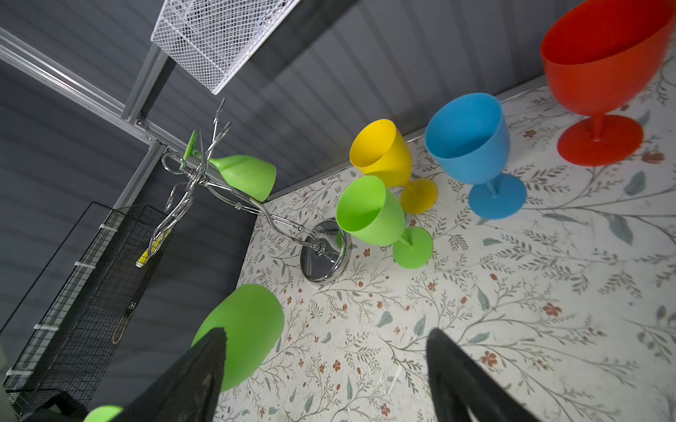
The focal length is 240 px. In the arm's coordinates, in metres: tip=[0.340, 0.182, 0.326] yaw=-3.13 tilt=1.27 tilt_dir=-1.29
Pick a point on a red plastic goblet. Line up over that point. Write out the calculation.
Red plastic goblet: pixel (604, 47)
Going straight down, the gripper lands at: (497, 389)
Error right in the picture ~ 0.235 m
Error up in the picture ~ 0.253 m
Picture right, in the arm's axes = (cos(yaw), sin(yaw)) = (cos(-3.13), sin(-3.13)) = (-1.000, -0.012)
Picture up, in the arm's axes = (-sin(yaw), cos(yaw)) = (0.012, -1.000)
Move = error right * picture right + error up * picture up = 0.235 * (-1.000, -0.012) + 0.253 * (0.012, -1.000) = (-0.232, -0.256) m
Goal = tip + move = (0.340, 0.182) + (-0.232, -0.256) = (0.108, -0.074) m
Distance to move = sqrt((-0.232)**2 + (-0.256)**2) = 0.345 m
Lined up before the move (within 0.02 m)? 0.345 >= 0.02, so no
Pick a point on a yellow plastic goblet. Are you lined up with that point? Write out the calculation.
Yellow plastic goblet: pixel (374, 148)
Going straight down, the gripper lands at: (497, 389)
Error right in the picture ~ -0.029 m
Error up in the picture ~ 0.310 m
Picture right, in the arm's axes = (cos(yaw), sin(yaw)) = (cos(-3.13), sin(-3.13)) = (-1.000, -0.012)
Picture up, in the arm's axes = (-sin(yaw), cos(yaw)) = (0.012, -1.000)
Move = error right * picture right + error up * picture up = -0.029 * (-1.000, -0.012) + 0.310 * (0.012, -1.000) = (0.033, -0.310) m
Goal = tip + move = (0.340, 0.182) + (0.033, -0.310) = (0.373, -0.128) m
Distance to move = sqrt(0.033**2 + (-0.310)**2) = 0.312 m
Lined up (within 0.02 m)? 0.312 >= 0.02, so no
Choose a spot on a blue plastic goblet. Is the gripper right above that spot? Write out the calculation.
Blue plastic goblet: pixel (465, 134)
Going straight down, the gripper lands at: (497, 389)
Error right in the picture ~ 0.094 m (measured parallel to the ground, though from here the point appears left of the landing spot)
Error up in the picture ~ 0.247 m
Picture right, in the arm's axes = (cos(yaw), sin(yaw)) = (cos(-3.13), sin(-3.13)) = (-1.000, -0.012)
Picture up, in the arm's axes = (-sin(yaw), cos(yaw)) = (0.012, -1.000)
Move = error right * picture right + error up * picture up = 0.094 * (-1.000, -0.012) + 0.247 * (0.012, -1.000) = (-0.091, -0.248) m
Goal = tip + move = (0.340, 0.182) + (-0.091, -0.248) = (0.249, -0.066) m
Distance to move = sqrt((-0.091)**2 + (-0.248)**2) = 0.264 m
Lined up (within 0.02 m)? 0.264 >= 0.02, so no
